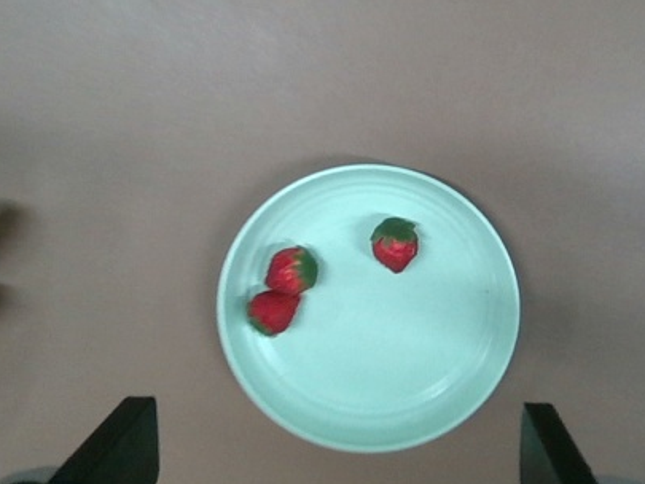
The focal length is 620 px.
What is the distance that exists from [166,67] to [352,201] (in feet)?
0.494

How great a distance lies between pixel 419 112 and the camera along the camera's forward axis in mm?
400

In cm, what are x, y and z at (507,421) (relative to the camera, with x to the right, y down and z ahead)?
(13.4, 13.0, 44.3)

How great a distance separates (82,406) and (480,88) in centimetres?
36.3

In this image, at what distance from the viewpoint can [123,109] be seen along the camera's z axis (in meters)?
0.419

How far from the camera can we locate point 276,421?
433 mm

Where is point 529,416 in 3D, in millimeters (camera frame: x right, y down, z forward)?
(47, 39, 138)

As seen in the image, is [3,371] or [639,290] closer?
[639,290]

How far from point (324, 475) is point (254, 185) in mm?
220

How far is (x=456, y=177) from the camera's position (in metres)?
0.407

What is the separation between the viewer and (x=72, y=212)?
43.9 cm

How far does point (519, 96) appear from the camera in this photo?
391 mm

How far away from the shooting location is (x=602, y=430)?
0.438 metres

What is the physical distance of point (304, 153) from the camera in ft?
1.358

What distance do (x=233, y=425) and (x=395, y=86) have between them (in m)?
0.270

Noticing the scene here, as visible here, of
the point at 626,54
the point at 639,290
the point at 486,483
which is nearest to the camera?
the point at 626,54

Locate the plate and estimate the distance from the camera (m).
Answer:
[461,355], 0.425 m

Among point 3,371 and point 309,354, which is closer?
point 309,354
